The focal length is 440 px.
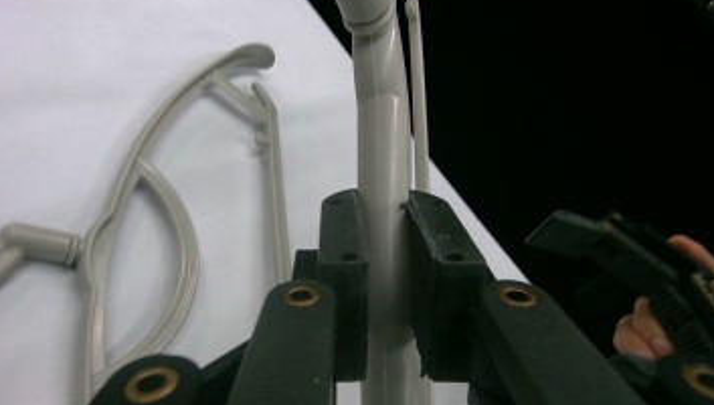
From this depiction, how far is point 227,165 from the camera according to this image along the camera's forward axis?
0.29 meters

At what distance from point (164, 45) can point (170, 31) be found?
0.82 inches

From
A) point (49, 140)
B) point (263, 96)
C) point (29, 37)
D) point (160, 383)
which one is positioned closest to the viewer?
point (160, 383)

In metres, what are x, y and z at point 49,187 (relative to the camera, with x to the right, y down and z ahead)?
(-0.148, -0.007, 0.205)

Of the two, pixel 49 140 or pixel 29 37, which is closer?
pixel 49 140

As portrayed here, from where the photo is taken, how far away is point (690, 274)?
251 mm

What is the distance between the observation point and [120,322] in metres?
0.19

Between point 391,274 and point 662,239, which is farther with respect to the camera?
point 662,239

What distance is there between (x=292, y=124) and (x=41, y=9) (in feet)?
0.59

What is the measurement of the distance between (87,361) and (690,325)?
0.29 m

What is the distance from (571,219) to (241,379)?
0.23 m

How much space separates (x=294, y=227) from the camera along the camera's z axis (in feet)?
0.99

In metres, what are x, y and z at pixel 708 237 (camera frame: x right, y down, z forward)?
(0.754, 0.076, 0.955)

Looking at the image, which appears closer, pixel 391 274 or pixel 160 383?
pixel 160 383

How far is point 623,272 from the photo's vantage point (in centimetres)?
24.8

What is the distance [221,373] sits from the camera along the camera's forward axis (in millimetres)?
65

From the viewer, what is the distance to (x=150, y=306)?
207 mm

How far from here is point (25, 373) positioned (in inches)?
6.36

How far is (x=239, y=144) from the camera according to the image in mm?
308

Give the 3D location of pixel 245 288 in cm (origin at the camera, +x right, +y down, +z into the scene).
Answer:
(-6.4, 4.9, 25.0)

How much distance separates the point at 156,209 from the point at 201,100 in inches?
3.98

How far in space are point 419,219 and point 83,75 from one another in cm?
24.8

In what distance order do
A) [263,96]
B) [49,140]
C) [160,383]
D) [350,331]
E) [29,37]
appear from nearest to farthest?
1. [160,383]
2. [350,331]
3. [49,140]
4. [29,37]
5. [263,96]
